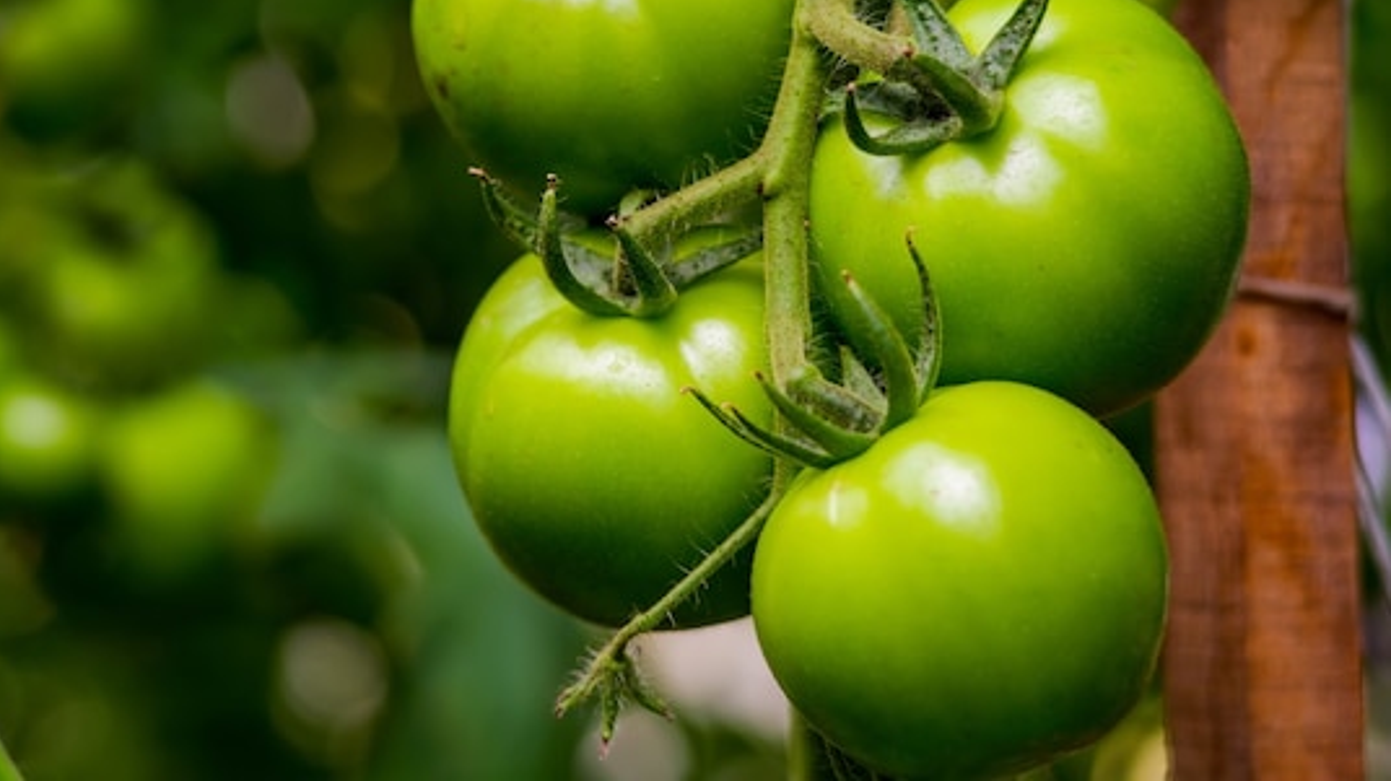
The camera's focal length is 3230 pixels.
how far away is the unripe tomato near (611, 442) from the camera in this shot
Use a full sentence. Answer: In camera coordinates, the unripe tomato near (611, 442) has a depth of 494 mm.
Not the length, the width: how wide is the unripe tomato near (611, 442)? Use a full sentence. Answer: The unripe tomato near (611, 442) is approximately 60 mm in width.
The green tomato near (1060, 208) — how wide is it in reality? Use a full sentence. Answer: The true width of the green tomato near (1060, 208) is 63 mm.
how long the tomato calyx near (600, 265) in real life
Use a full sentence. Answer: The maximum extent of the tomato calyx near (600, 265) is roughly 42 mm.
